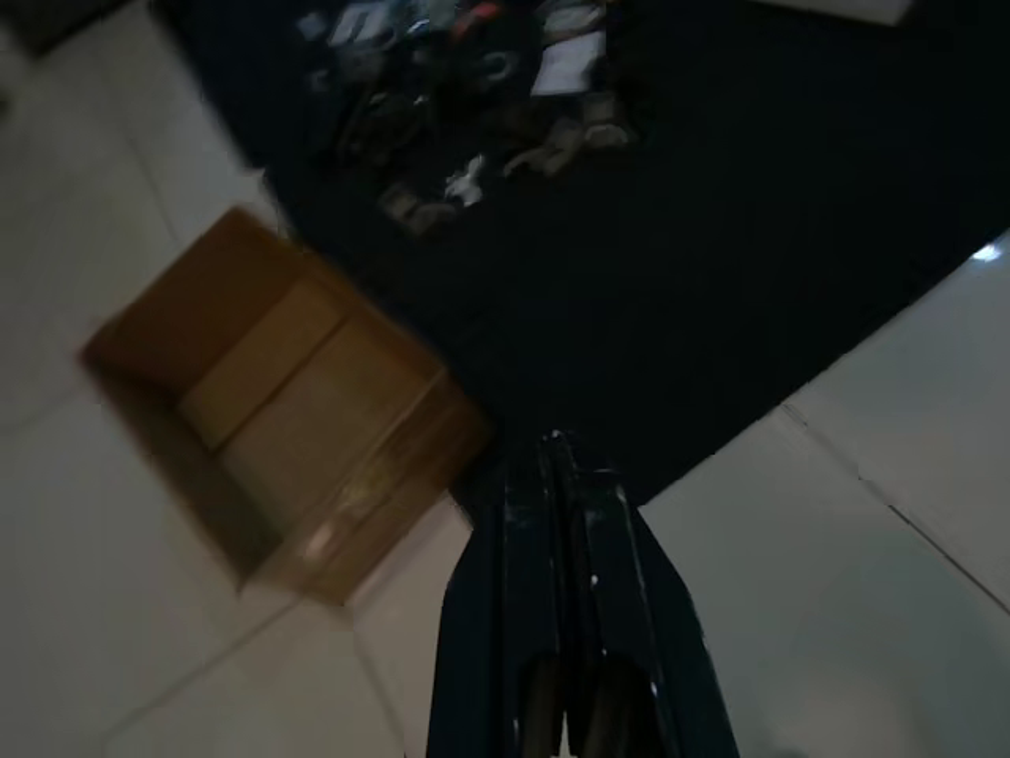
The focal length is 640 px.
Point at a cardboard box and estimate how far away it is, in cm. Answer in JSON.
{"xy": [306, 430], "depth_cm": 84.9}
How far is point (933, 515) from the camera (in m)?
0.626
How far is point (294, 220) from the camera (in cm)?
103.3
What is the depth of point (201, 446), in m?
0.862
